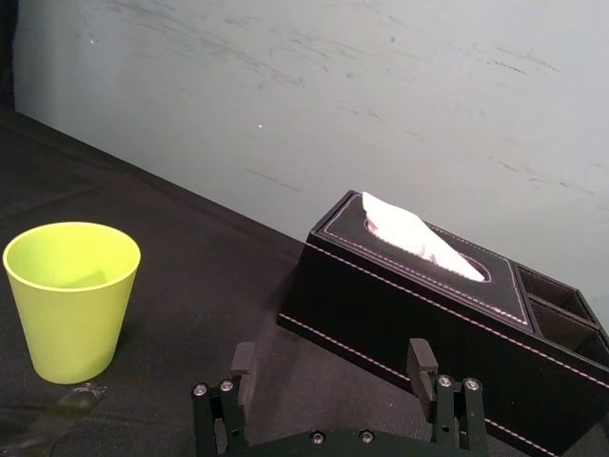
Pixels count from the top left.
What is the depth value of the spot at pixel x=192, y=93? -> Approx. 71.2 centimeters
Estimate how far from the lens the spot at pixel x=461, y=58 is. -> Approx. 54.7 centimeters
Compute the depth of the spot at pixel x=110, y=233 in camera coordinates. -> Approx. 22.7 centimeters
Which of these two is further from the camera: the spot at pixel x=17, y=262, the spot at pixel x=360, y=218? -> The spot at pixel x=360, y=218
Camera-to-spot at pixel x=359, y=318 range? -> Approx. 29.1 centimeters
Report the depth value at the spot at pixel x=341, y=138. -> Approx. 64.8 centimeters
